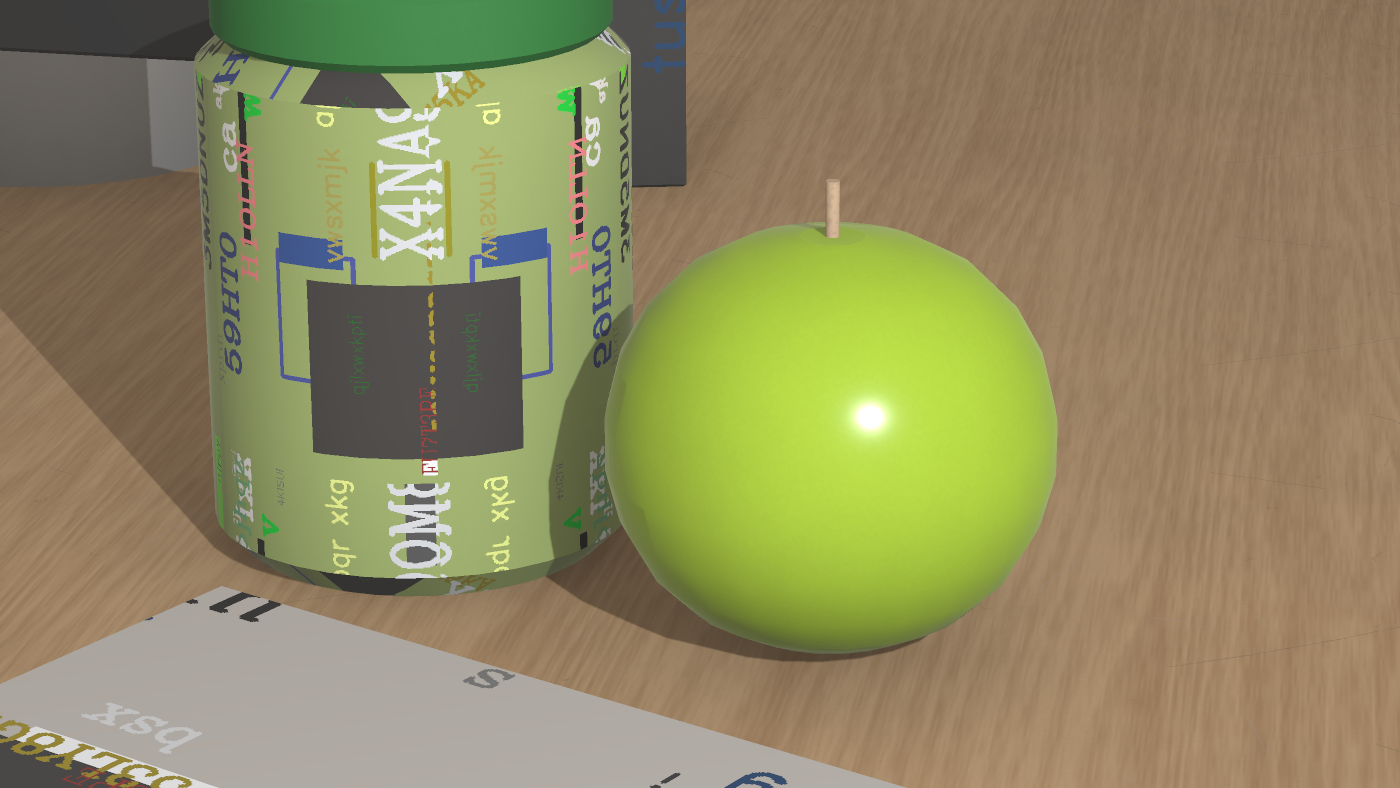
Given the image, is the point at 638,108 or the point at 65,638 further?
the point at 638,108

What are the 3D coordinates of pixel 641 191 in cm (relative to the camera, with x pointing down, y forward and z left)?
(-5.3, 95.6, 1.5)

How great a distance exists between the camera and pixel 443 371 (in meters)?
0.67

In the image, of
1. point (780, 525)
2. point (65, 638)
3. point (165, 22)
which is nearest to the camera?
point (780, 525)

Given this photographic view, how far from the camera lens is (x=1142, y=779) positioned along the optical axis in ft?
2.01

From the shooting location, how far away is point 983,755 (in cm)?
62.2

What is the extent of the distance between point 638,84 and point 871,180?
68 millimetres

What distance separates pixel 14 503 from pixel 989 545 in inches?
8.40

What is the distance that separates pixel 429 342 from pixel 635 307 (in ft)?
0.64

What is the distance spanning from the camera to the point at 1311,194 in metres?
0.95

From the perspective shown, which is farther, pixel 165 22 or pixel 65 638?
pixel 165 22

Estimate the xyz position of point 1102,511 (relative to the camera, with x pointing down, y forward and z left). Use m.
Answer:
(0.023, 0.732, -0.080)

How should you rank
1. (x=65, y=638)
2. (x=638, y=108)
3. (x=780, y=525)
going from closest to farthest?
(x=780, y=525)
(x=65, y=638)
(x=638, y=108)

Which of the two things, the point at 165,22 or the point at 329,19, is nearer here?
the point at 329,19

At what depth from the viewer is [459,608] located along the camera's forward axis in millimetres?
685

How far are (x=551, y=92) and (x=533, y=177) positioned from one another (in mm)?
16

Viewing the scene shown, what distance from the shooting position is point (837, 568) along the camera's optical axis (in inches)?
24.75

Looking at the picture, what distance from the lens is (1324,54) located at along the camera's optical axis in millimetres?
1097

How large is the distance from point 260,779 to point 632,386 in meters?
0.14

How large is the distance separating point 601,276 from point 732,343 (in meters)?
0.06

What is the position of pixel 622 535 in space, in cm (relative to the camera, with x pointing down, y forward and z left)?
(2.8, 72.1, 1.5)

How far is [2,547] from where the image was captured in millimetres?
715

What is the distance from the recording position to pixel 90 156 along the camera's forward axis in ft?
3.15
